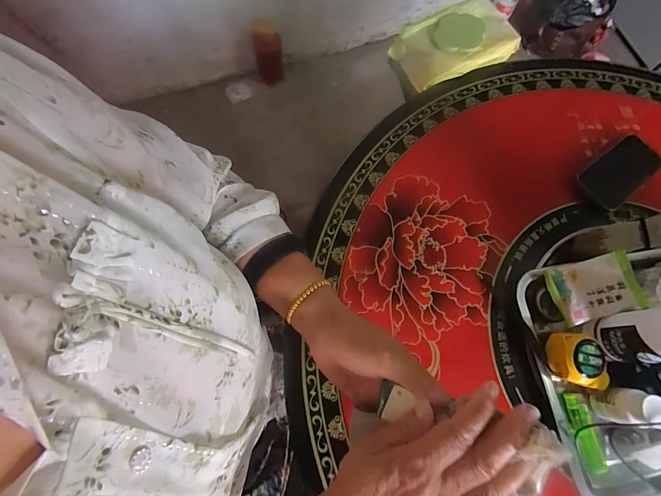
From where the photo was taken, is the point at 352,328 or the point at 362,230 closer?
the point at 352,328

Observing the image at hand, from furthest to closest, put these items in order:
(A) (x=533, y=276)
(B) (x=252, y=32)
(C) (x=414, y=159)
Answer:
1. (B) (x=252, y=32)
2. (C) (x=414, y=159)
3. (A) (x=533, y=276)

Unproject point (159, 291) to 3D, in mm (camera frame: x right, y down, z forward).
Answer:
(-107, 27, 213)

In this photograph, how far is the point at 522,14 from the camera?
1354mm

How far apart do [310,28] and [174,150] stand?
3.779 ft

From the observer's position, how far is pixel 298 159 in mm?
1240

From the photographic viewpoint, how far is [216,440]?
24.4cm

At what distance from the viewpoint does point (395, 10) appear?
4.231ft

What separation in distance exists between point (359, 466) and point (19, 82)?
0.317m

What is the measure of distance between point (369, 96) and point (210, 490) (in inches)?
52.55

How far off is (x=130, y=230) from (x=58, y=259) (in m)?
0.036

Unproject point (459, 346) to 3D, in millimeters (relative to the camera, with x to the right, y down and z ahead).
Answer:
(172, 131, 443)

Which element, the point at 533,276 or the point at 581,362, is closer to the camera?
the point at 581,362

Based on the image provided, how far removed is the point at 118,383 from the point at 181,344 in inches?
1.63

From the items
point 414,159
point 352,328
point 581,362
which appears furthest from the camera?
point 414,159

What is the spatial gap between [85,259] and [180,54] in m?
1.123

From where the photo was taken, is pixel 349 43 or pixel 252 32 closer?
pixel 252 32

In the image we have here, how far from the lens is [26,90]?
0.166 metres

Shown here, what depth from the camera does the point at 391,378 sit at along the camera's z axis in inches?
10.61

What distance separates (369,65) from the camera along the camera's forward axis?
52.76 inches

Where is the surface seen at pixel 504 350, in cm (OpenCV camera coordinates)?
(23.3, 13.6, 44.2)

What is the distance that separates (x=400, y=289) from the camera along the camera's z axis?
46.3 centimetres

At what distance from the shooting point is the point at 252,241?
326mm
